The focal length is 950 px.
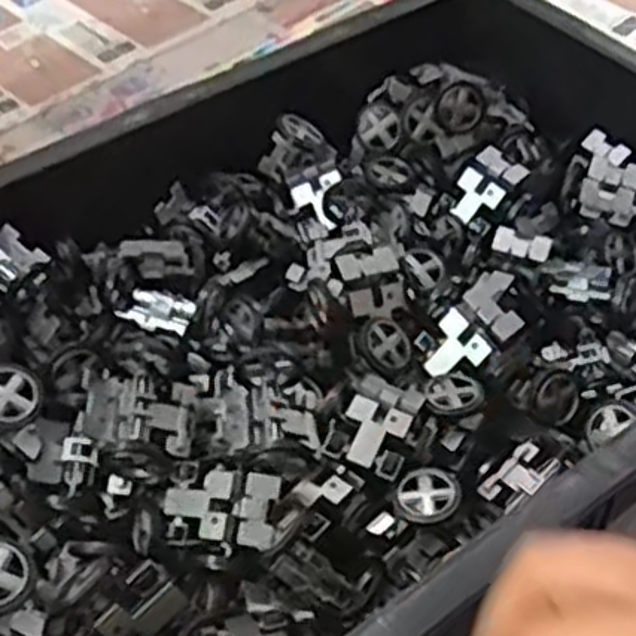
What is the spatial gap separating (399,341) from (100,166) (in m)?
0.220

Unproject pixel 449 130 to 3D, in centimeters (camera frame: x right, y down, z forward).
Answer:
(7.2, -9.7, 52.7)

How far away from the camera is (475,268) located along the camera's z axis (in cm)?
47.6

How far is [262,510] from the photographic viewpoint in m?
0.355

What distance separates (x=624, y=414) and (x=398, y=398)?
9.5 cm

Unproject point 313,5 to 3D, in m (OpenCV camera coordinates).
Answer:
(0.000, -0.224, 0.751)

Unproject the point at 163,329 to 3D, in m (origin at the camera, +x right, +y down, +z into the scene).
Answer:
(-0.066, 0.007, 0.428)

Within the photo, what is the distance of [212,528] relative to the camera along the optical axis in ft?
1.171

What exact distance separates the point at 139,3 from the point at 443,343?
446 mm

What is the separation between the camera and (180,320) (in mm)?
428

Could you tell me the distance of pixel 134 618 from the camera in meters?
0.336

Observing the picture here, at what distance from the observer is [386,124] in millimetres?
536

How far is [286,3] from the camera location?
752 mm

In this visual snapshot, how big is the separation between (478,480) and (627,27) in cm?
44.4

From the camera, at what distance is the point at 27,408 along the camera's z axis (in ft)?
1.326

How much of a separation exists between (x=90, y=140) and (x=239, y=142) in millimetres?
83

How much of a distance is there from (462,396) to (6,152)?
0.372 m

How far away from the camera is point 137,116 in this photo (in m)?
0.500
